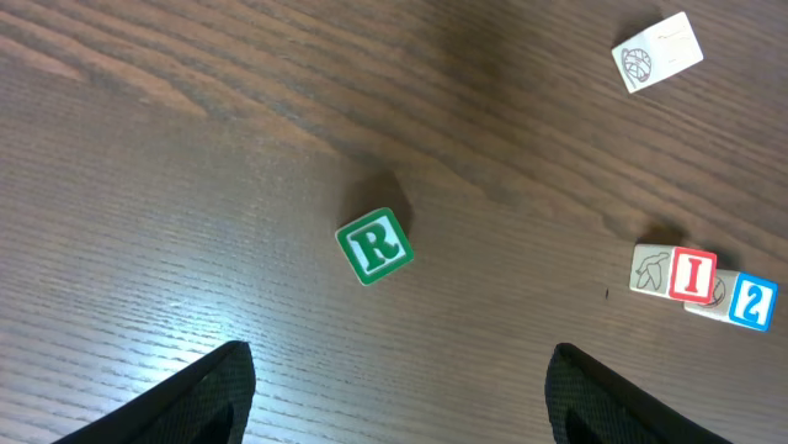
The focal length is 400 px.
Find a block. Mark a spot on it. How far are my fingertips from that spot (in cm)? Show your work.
Where the fingertips would meet: at (393, 364), depth ≈ 9.5 cm
Block: at (373, 241), depth ≈ 19.4 cm
Ahead = object depth − fingertip depth = 19.4 − 9.5 = 9.9 cm
Right of the fingertips ≈ -1.1 cm
Down from the fingertips ≈ -2.5 cm
Total distance = √(ahead² + right² + down²) = √(9.9² + (-1.1)² + (-2.5)²) = 10.3 cm
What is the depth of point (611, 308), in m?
0.251
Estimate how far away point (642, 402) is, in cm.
6.6
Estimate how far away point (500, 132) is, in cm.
23.8
